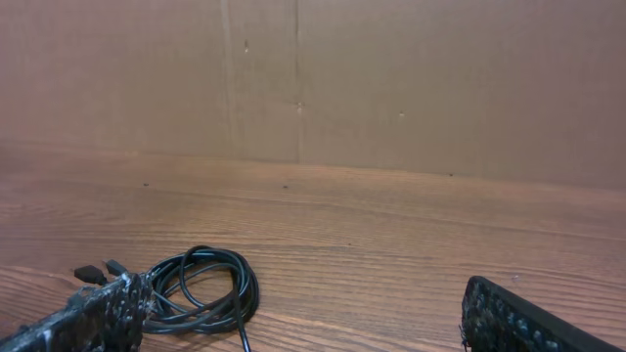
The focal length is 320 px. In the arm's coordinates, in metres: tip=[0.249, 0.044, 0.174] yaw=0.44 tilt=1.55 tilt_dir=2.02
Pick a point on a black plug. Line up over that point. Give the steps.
Black plug: at (88, 274)
Spot straight below the gripper: below the picture
Error right in the picture ≈ -0.259 m
Error up in the picture ≈ 0.201 m
Picture right, in the arm's axes = (cos(yaw), sin(yaw)) = (cos(0.44), sin(0.44)) = (0.905, 0.426)
Picture up, in the arm's axes = (-sin(yaw), cos(yaw)) = (-0.426, 0.905)
Move = error right · picture right + error up · picture up = -0.259 · (0.905, 0.426) + 0.201 · (-0.426, 0.905) = (-0.320, 0.072) m
New position = tip + move = (0.249, 0.044) + (-0.320, 0.072) = (-0.071, 0.116) m
Length of the move = √((-0.320)² + 0.072²) = 0.328 m
Lined up before the move (within 0.02 m)? 0.328 ≥ 0.02, so no
